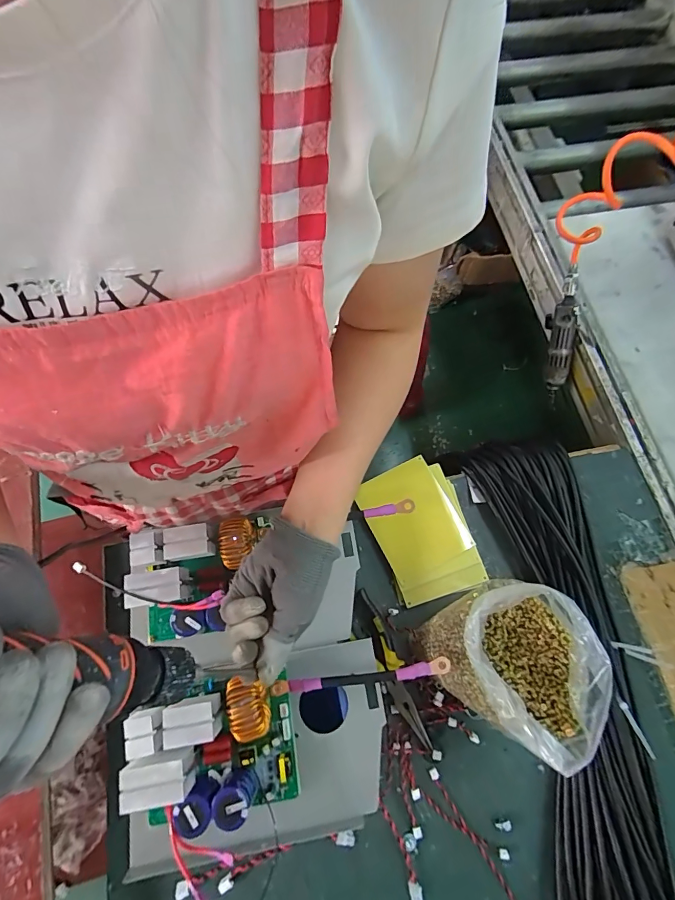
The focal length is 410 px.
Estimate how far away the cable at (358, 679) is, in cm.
44.1
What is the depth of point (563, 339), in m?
0.71
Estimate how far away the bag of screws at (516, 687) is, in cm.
47.9
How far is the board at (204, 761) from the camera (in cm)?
39.3
